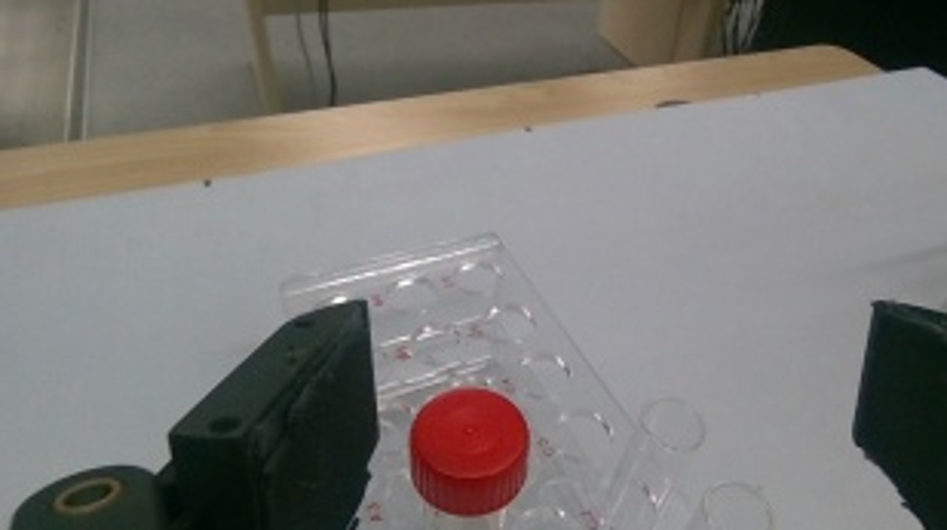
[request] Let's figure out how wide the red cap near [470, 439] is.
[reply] 1.9 cm
